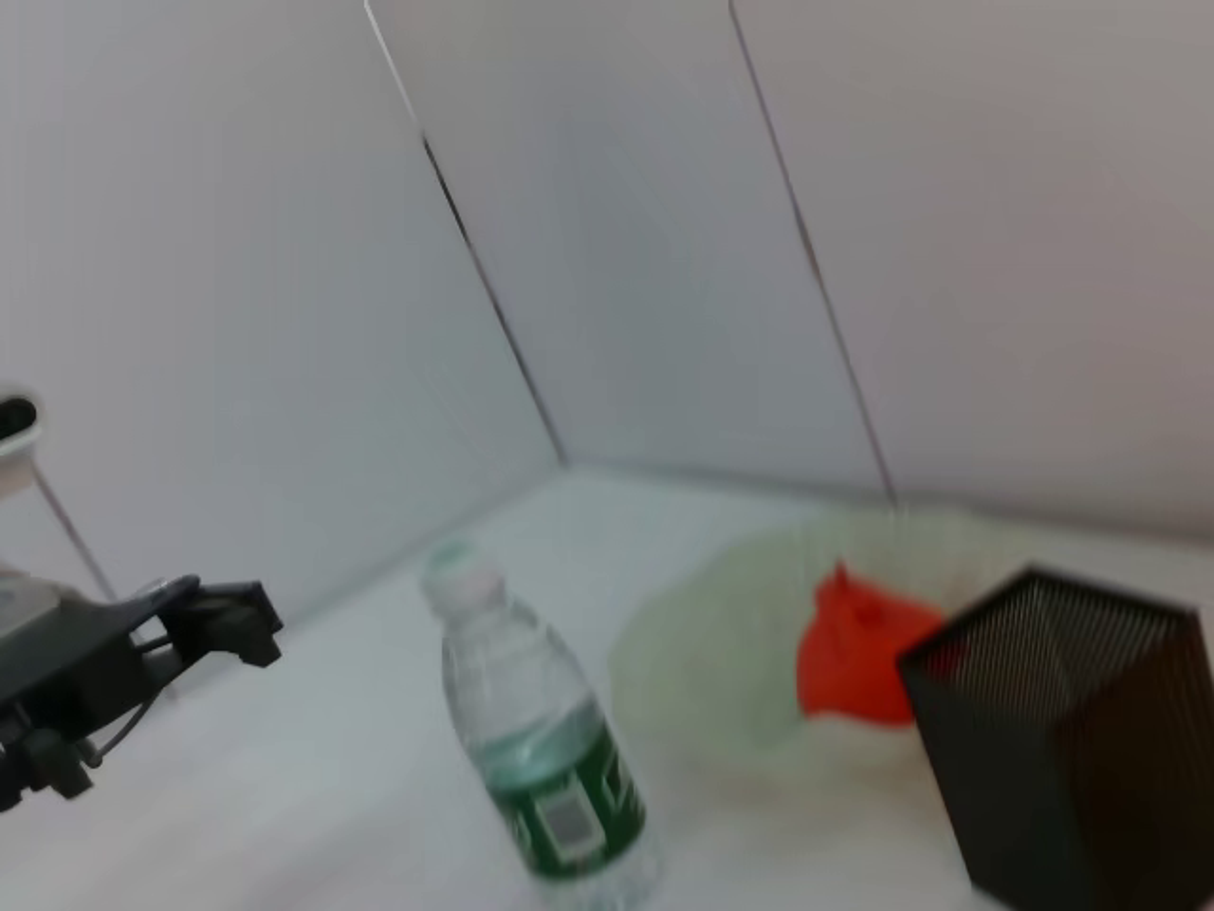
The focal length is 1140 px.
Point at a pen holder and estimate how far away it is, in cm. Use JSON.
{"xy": [1072, 743], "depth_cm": 35.8}
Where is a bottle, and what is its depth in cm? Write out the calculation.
Pixel: (535, 762)
Edge pixels: (471, 762), (596, 696)
Apparent span = √((596 - 471)² + (762 - 696)²) = 141 px
Physical span ≈ 5.9 cm
Distance from the camera = focal length · physical span / apparent span = 1140 · 5.9 / 141 = 47.7 cm
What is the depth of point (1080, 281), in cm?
60.0
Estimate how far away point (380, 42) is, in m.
0.97
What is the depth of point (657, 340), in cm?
90.4
